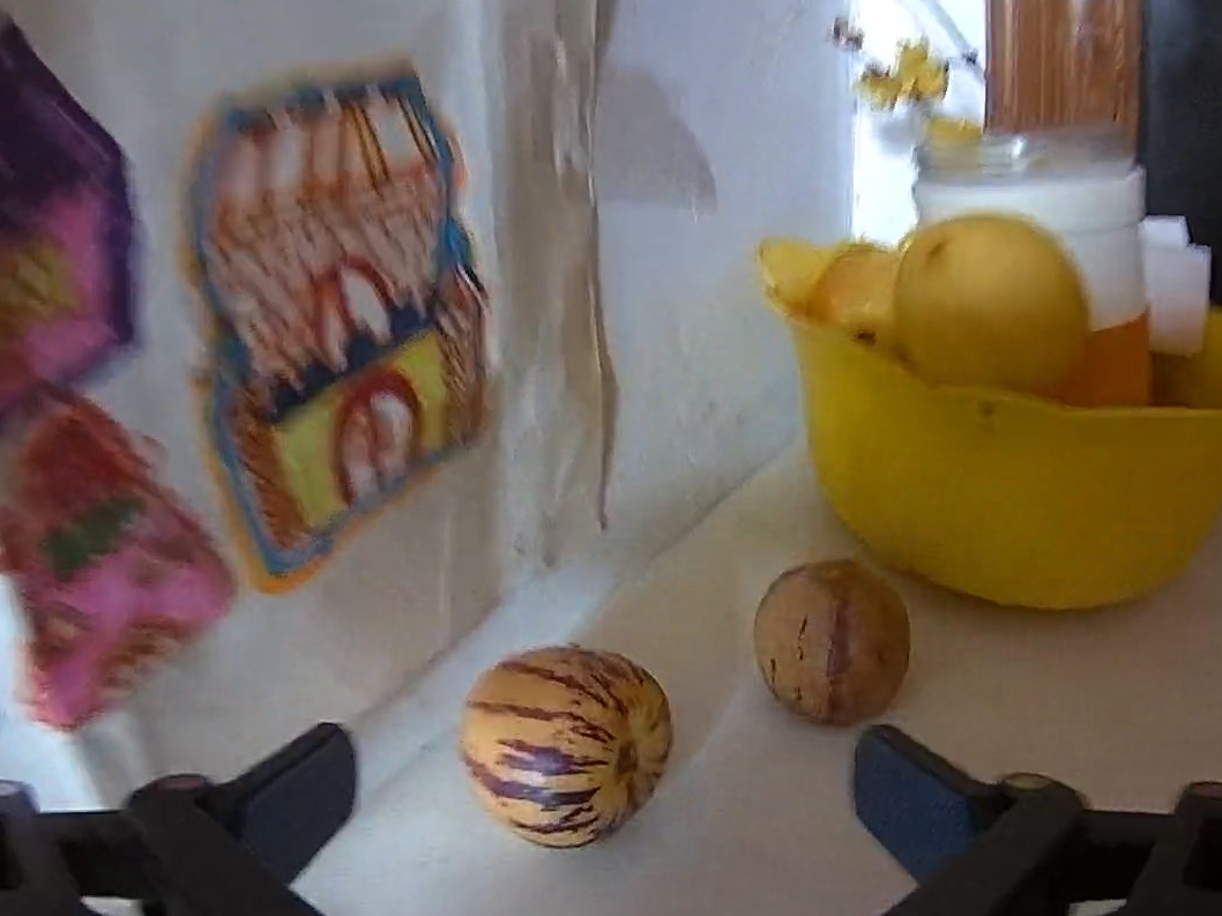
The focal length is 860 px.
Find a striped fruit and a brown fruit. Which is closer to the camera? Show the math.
Striped fruit: pixel (566, 746), depth: about 19.1 cm
Brown fruit: pixel (831, 641), depth: about 23.3 cm
Comparison: 19.1 < 23.3
Closer to the camera: striped fruit
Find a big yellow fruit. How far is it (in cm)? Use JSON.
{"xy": [986, 298], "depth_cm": 20.0}
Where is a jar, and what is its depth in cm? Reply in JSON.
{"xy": [1044, 190], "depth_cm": 21.9}
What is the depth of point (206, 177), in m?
0.138
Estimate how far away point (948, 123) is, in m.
0.268
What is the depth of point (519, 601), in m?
0.257
